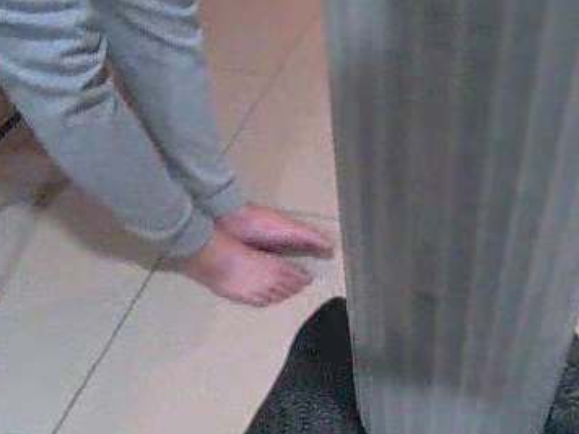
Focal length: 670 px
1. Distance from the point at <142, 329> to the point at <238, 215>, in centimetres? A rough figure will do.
Around 25 centimetres.
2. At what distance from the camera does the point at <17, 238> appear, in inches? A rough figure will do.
About 50 inches.
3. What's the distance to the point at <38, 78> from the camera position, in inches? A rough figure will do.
Depth: 35 inches.
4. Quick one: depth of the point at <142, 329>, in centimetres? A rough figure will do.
The camera is 108 centimetres from the point at <142, 329>.
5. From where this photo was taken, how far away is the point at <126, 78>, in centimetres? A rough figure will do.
108 centimetres.
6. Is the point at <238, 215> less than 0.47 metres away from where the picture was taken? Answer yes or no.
no
